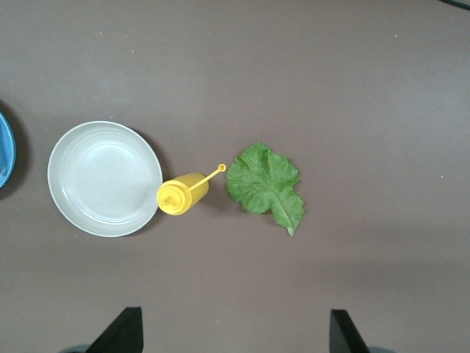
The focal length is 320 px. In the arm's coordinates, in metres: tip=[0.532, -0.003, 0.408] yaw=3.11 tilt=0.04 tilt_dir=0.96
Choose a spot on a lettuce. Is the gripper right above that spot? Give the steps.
Lettuce: at (266, 186)
Going straight down, the gripper lands at: (256, 201)
Gap right in the image: about 0.016 m
Gap up in the image: about 0.025 m
Image right, in the arm's axes = (cos(yaw), sin(yaw)) = (cos(3.11), sin(3.11)) = (-1.000, 0.032)
Image up, in the arm's axes = (-sin(yaw), cos(yaw)) = (-0.032, -1.000)
Move = gap right * image right + gap up * image up = 0.016 * (-1.000, 0.032) + 0.025 * (-0.032, -1.000) = (-0.017, -0.024) m
New position = tip + move = (0.532, -0.003) + (-0.017, -0.024) = (0.515, -0.027) m
Length of the move = sqrt((-0.017)^2 + (-0.024)^2) = 0.029 m
Lined up (within 0.02 m)? 0.029 >= 0.02, so no
